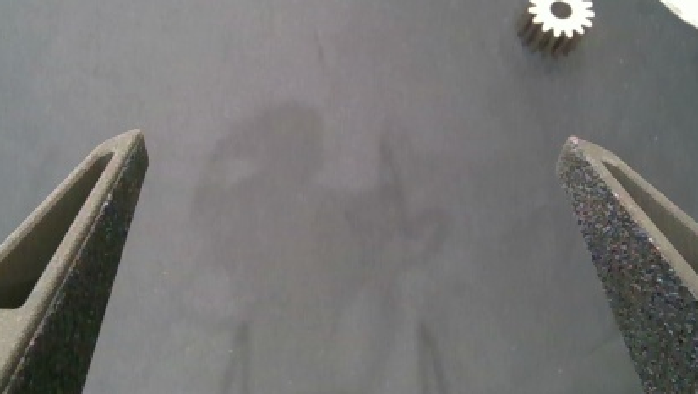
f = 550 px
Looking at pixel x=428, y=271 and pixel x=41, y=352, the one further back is pixel x=428, y=271.
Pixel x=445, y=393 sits 31.8 cm from the camera.
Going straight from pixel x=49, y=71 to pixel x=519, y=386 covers 36.2 cm.
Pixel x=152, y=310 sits 32.2 cm from the camera.
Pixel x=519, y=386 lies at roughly 32.1 cm from the camera.
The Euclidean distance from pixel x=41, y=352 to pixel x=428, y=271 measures 28.1 cm.
